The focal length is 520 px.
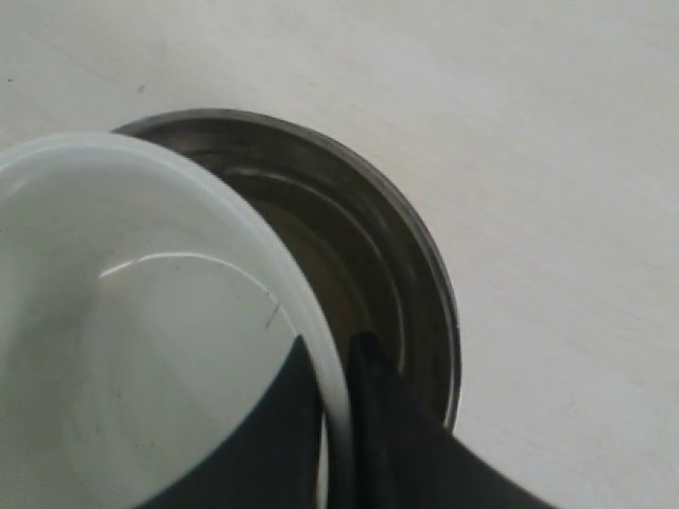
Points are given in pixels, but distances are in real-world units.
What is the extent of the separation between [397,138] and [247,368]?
115mm

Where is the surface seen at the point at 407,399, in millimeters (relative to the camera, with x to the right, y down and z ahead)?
(12, 28, 88)

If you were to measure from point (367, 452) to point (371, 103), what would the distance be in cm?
16.5

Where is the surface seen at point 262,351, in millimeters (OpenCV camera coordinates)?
(-21, 33, 145)

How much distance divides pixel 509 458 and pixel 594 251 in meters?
0.090

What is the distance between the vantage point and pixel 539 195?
207 mm

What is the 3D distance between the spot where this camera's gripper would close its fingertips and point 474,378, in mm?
114

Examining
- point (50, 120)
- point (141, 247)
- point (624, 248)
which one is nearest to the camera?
point (141, 247)

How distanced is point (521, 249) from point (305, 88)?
11.0 cm

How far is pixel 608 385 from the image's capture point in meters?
0.207

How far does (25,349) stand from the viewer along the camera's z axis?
143 mm

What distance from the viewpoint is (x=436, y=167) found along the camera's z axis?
21.3cm

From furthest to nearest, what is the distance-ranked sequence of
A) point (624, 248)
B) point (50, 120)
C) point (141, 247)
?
point (50, 120)
point (624, 248)
point (141, 247)

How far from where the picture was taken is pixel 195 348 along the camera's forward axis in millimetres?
145

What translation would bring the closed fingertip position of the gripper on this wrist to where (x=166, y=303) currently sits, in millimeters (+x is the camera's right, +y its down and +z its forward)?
(-48, -12, 27)

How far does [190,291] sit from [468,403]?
0.130m

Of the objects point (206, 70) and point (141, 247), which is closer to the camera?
point (141, 247)

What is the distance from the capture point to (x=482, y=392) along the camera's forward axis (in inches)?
8.47

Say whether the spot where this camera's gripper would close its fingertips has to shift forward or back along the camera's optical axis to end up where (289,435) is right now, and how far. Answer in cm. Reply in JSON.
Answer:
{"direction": "back", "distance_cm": 4.3}

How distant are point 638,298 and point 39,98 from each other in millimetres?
268

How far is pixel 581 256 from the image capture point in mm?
206

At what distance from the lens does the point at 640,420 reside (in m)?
0.205

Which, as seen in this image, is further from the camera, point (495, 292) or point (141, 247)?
point (495, 292)

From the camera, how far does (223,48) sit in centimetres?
22.4

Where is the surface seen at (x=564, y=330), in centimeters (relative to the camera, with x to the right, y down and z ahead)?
(9.0, 3.9, 20.8)

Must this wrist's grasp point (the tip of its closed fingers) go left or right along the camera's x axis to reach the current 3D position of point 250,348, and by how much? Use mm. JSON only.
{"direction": "left", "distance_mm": 24}
